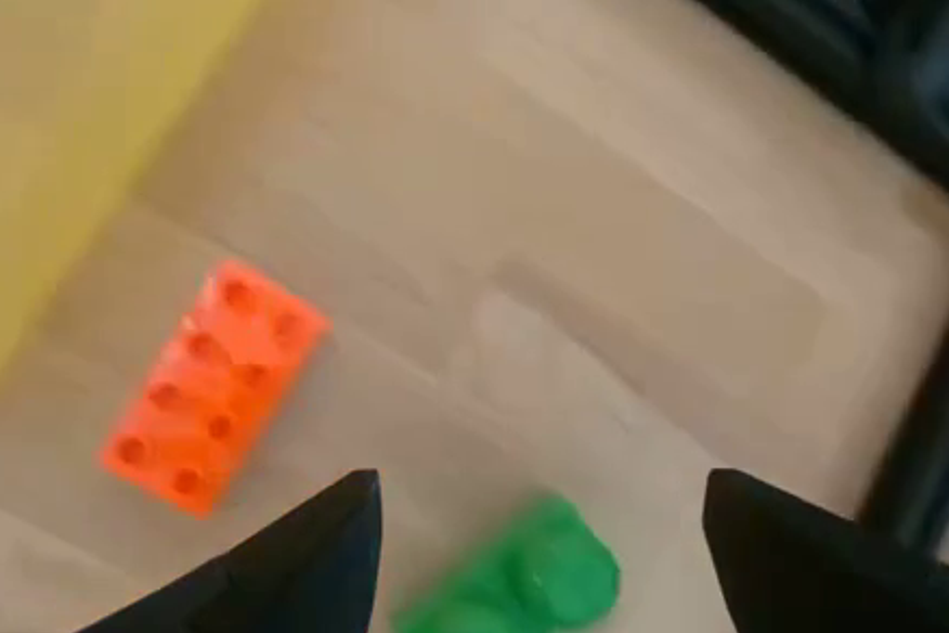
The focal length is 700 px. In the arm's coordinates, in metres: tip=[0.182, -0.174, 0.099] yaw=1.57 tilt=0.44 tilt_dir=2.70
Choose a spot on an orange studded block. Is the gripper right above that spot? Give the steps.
Orange studded block: pixel (248, 337)
Spot straight below the gripper: (440, 448)
Offset right in the image ≈ -0.054 m
Offset up in the image ≈ 0.031 m
Image right, in the arm's axes = (cos(yaw), sin(yaw)) = (cos(1.57), sin(1.57)) = (0.001, 1.000)
Image up, in the arm's axes = (-sin(yaw), cos(yaw)) = (-1.000, 0.001)
Move = offset right × image right + offset up × image up = -0.054 × (0.001, 1.000) + 0.031 × (-1.000, 0.001) = (-0.031, -0.054) m
Goal = tip + move = (0.182, -0.174) + (-0.031, -0.054) = (0.151, -0.228) m
Distance to move = √((-0.031)² + (-0.054)²) = 0.062 m
Lined up (within 0.02 m)? 0.062 ≥ 0.02, so no
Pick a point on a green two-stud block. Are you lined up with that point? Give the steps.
Green two-stud block: pixel (531, 590)
Spot straight below the gripper: (440, 448)
Offset right in the image ≈ 0.021 m
Offset up in the image ≈ -0.036 m
Image right, in the arm's axes = (cos(yaw), sin(yaw)) = (cos(1.57), sin(1.57)) = (0.001, 1.000)
Image up, in the arm's axes = (-sin(yaw), cos(yaw)) = (-1.000, 0.001)
Move = offset right × image right + offset up × image up = 0.021 × (0.001, 1.000) + (-0.036) × (-1.000, 0.001) = (0.036, 0.021) m
Goal = tip + move = (0.182, -0.174) + (0.036, 0.021) = (0.218, -0.153) m
Distance to move = √(0.036² + 0.021²) = 0.042 m
Lined up (within 0.02 m)? 0.042 ≥ 0.02, so no
